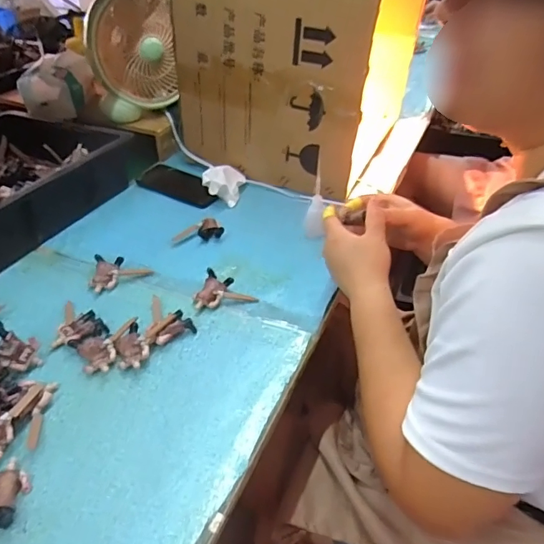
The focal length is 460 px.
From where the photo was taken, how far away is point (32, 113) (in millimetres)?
887

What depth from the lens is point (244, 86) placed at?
0.715m

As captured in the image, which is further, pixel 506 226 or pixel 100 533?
pixel 100 533

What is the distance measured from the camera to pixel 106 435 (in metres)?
0.443

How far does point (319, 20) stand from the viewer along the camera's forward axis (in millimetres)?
617

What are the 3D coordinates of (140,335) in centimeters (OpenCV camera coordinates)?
(-14.8, 7.1, 51.6)

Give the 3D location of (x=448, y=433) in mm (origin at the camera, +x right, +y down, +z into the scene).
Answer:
(141, 129, 364)

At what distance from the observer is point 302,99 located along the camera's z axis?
69.0cm

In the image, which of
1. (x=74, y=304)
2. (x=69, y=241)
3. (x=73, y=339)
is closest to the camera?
(x=73, y=339)

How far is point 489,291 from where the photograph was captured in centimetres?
33.1

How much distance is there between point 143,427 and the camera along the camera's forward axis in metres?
0.451

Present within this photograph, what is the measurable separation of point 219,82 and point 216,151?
12.4 centimetres

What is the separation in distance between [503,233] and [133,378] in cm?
38.4

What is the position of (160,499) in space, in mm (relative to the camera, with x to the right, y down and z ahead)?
(-97, 197, 397)

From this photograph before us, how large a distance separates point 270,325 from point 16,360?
0.280 metres

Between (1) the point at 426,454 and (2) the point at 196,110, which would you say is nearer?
(1) the point at 426,454

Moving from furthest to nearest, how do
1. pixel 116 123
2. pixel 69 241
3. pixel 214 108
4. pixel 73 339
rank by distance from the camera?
pixel 116 123
pixel 214 108
pixel 69 241
pixel 73 339

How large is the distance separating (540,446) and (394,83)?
0.871 meters

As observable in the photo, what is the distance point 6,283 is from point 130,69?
0.452m

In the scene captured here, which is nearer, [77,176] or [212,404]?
[212,404]

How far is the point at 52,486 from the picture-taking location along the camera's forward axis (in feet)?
1.323

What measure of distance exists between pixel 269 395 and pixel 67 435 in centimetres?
20.1

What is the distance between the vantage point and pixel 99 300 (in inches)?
23.03
